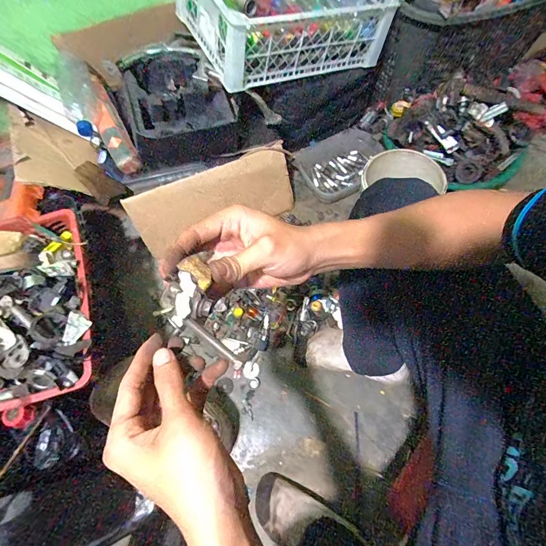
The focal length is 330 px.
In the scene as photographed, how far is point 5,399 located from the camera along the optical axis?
1.487ft

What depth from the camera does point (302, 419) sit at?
70.7cm

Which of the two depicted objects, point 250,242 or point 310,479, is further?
point 310,479

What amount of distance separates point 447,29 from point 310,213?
53.2 cm

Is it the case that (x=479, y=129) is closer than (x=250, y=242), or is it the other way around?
(x=250, y=242)

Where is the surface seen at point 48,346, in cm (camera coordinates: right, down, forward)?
(-32.8, 10.7, 47.6)

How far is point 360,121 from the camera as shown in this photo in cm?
99.0

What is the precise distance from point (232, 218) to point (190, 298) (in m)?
0.077

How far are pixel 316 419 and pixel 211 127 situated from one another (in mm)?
714

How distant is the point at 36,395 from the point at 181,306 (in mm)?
366

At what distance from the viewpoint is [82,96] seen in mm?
740

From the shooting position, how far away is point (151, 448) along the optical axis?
0.213 metres

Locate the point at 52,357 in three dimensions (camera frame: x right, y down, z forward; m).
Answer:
(-0.322, 0.124, 0.476)

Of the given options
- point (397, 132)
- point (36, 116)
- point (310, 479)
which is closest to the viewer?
point (310, 479)

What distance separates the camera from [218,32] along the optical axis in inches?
26.99

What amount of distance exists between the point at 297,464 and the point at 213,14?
951mm

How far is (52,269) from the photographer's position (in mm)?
535

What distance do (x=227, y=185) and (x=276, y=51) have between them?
308 millimetres

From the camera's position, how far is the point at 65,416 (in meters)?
0.570

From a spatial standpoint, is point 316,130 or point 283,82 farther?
point 316,130

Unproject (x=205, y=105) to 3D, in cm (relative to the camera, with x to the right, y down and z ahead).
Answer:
(-15.5, -38.8, 75.3)

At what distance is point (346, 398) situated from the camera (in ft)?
2.364

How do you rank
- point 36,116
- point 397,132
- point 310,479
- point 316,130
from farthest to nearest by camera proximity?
point 316,130, point 397,132, point 36,116, point 310,479
